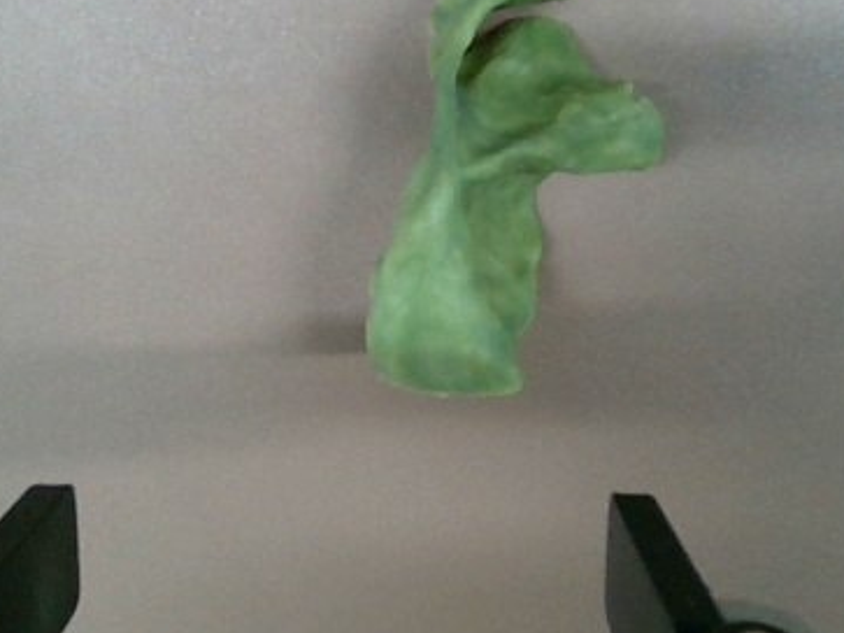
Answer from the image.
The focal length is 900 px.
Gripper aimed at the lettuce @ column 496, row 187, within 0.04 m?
no
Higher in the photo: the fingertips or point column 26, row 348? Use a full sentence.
In the photo, point column 26, row 348 appears higher than the fingertips.
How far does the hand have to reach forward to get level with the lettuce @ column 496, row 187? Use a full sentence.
The fingertips would come level with the lettuce @ column 496, row 187 after a forward move of 7.9 cm.
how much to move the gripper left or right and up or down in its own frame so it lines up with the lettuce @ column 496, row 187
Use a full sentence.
In the tool frame, pointing the fingers straight at the lettuce @ column 496, row 187 calls for a shift of 3.5 cm to the right and 5.8 cm up.
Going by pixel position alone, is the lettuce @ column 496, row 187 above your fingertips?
Yes.
